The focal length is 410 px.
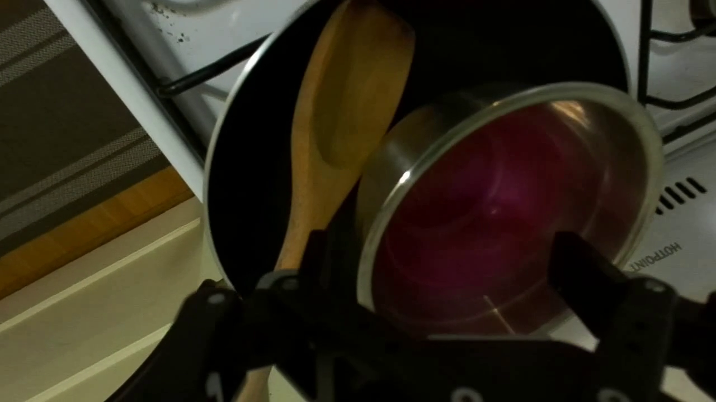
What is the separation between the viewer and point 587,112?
20.4cm

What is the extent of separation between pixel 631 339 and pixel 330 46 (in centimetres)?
16.1

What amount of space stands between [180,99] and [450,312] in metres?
0.221

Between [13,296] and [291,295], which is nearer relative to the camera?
[291,295]

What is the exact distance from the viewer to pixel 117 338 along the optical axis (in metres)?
0.880

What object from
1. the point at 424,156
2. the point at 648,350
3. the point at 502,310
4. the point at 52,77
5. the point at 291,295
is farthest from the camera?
the point at 52,77

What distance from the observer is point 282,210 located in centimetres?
24.7

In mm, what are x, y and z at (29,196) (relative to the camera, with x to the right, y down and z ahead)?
(-914, -18, 1135)

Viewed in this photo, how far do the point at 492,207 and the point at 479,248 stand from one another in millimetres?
30

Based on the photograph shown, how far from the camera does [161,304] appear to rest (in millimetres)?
912

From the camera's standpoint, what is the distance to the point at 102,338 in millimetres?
898

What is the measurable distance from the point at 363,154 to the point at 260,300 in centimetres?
13.7

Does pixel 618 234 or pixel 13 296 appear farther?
pixel 13 296

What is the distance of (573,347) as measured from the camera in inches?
3.70

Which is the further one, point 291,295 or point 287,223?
point 287,223

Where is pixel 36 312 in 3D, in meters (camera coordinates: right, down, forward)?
(-0.884, 0.301, 1.120)

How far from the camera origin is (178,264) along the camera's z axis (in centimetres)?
101.4

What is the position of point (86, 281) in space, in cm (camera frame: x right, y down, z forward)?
(-75.7, 21.7, 113.6)

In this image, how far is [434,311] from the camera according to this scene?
273 millimetres

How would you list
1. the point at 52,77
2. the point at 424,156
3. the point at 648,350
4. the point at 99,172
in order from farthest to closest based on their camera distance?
the point at 99,172 > the point at 52,77 > the point at 424,156 > the point at 648,350

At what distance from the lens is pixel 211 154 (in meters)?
0.193

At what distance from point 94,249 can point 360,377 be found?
145.2cm

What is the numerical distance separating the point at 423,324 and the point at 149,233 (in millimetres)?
1154
